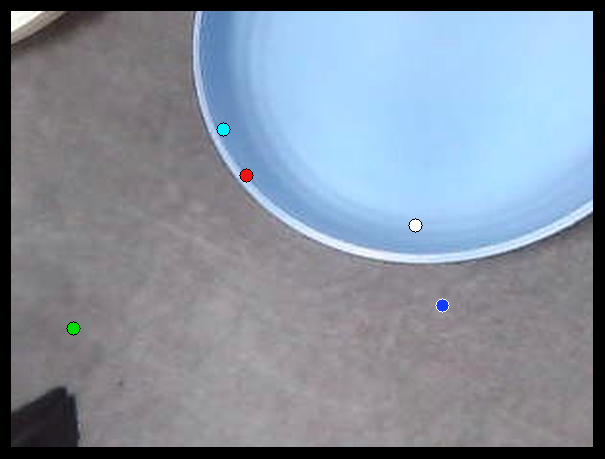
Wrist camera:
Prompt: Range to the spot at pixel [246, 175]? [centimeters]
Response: 34 cm.

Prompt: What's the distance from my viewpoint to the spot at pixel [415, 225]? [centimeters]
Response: 32 cm.

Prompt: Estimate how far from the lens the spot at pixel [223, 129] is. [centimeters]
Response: 35 cm.

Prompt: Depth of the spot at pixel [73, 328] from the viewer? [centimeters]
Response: 37 cm.

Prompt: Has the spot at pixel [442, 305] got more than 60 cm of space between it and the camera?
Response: No.

